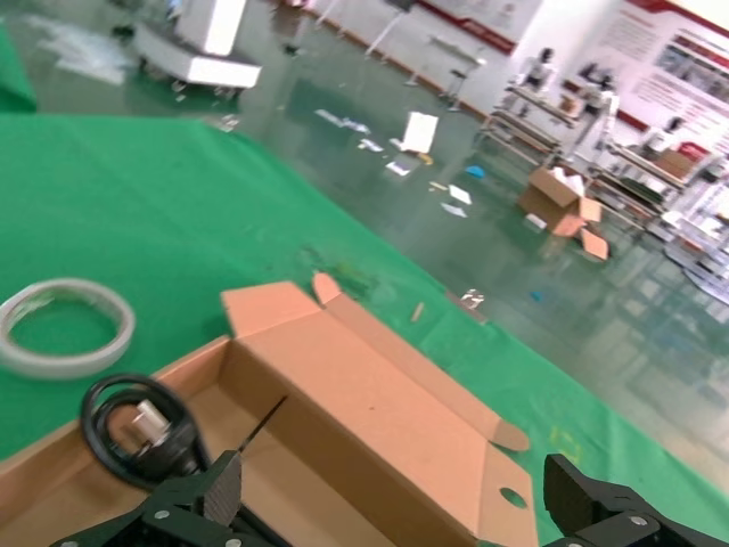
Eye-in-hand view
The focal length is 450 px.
1. The spot at column 443, row 84 — depth? No need to be exact. Use a full sentence.
From the lens, the spot at column 443, row 84 is about 6.8 metres away.
2. Depth ordering question: the spot at column 672, row 406 in front of the box seen at column 376, row 399 relative to the camera?
no
3. What depth does the camera see the spot at column 191, row 148 at? No need to be exact. Use a full sentence.
The depth of the spot at column 191, row 148 is 0.7 metres.
4. For the spot at column 107, row 60 and the spot at column 541, row 225, whose distance to the camera is larger? Use a full sentence.
When the spot at column 107, row 60 and the spot at column 541, row 225 are compared by camera distance, the farther is the spot at column 541, row 225.
5. For this image, is the spot at column 75, row 270 less than 0.16 metres away from the camera?
no
6. Need depth of the spot at column 699, row 154 from the camera. No need to be exact. Use a full sentence.
The spot at column 699, row 154 has a depth from the camera of 5.9 metres.
7. What's the as-the-crow-flies distance from the spot at column 699, row 154 to the box seen at column 376, row 399? No need to be exact. Use a full sentence.
The Euclidean distance from the spot at column 699, row 154 to the box seen at column 376, row 399 measures 7.3 metres.
8. Measure the straight-line distance from the spot at column 75, row 270 to the spot at column 541, row 225. No need to be exact. Use a full sentence.
From the spot at column 75, row 270 to the spot at column 541, row 225 it is 4.0 metres.
